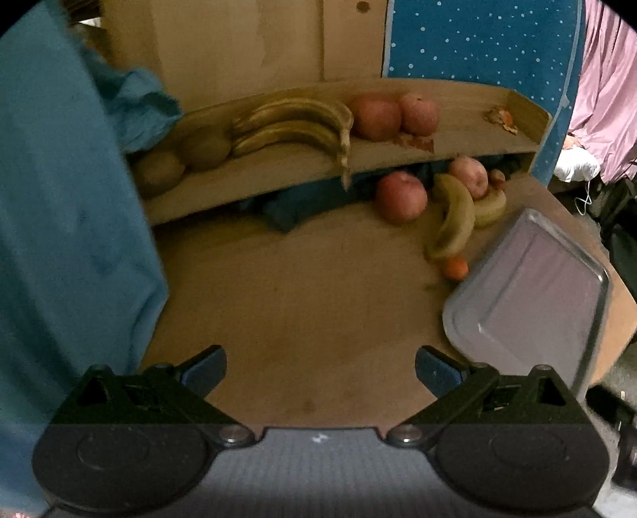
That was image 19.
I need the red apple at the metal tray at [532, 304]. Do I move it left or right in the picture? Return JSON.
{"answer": "right"}
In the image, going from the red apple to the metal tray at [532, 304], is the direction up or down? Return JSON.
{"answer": "down"}
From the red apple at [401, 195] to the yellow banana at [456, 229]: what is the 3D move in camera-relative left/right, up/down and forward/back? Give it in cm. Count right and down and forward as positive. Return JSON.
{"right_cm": 6.1, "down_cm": 4.3, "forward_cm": -2.2}
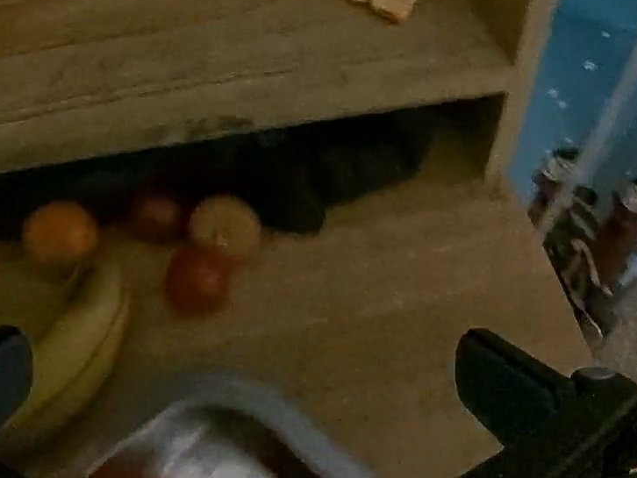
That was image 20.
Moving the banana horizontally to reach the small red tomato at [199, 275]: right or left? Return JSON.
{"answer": "right"}
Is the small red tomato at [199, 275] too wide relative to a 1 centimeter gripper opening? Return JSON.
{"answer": true}
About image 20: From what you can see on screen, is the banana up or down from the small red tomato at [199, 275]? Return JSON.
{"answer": "down"}
